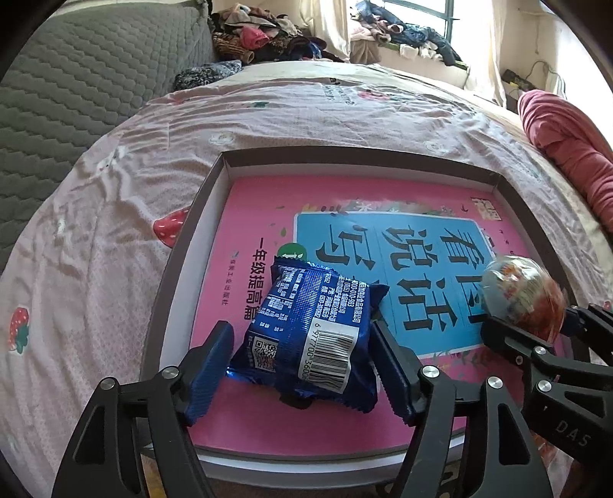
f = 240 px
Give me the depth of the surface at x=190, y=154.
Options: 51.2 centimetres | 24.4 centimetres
24.4 centimetres
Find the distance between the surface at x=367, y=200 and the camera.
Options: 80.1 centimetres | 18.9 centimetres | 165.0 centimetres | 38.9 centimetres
18.9 centimetres
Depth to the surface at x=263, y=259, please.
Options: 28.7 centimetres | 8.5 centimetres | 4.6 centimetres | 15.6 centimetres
15.6 centimetres
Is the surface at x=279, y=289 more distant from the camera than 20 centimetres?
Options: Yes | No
No
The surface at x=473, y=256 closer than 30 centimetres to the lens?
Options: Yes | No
Yes
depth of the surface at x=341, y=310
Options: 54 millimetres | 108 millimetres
108 millimetres
